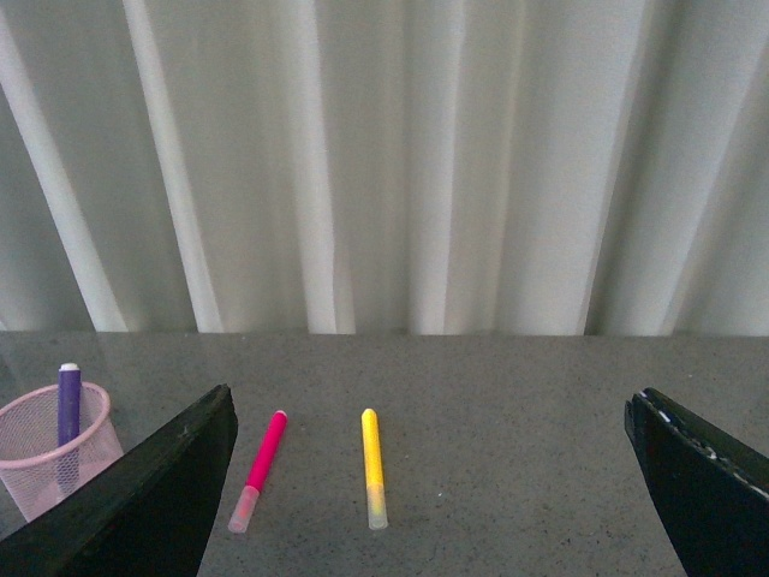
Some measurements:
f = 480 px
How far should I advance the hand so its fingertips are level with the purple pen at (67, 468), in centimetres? about 15.9cm
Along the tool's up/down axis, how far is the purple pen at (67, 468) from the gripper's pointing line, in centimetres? 21.3cm down
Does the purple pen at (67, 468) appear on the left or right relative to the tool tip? left
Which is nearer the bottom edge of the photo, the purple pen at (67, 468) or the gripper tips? the purple pen at (67, 468)
